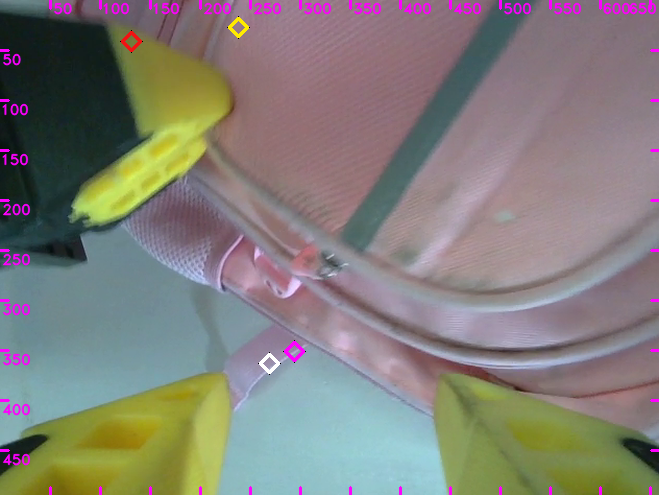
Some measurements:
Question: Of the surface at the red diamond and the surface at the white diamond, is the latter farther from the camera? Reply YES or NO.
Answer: YES

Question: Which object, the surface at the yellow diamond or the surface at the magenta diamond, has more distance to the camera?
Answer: the surface at the magenta diamond

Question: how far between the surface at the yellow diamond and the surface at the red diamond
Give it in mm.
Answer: 48 millimetres

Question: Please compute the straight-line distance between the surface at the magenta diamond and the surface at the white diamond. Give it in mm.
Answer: 24 millimetres

